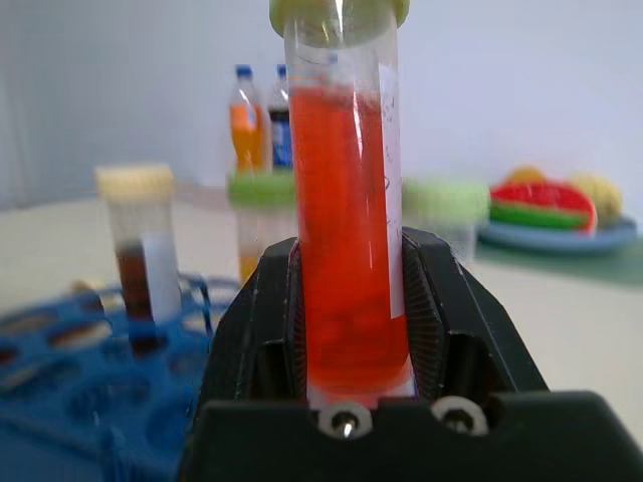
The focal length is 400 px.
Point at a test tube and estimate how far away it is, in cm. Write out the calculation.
Pixel: (137, 193)
Endpoints: (134, 167), (143, 320)
Size in pixels = √((143 − 134)² + (320 − 167)²) = 153 px
Actual size ≈ 7.8 cm
Depth = focal length × actual size ÷ size in pixels = 400 × 7.8 ÷ 153 = 20.4 cm
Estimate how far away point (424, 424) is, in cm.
5.5
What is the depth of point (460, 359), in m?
0.065
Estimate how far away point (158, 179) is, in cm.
19.2
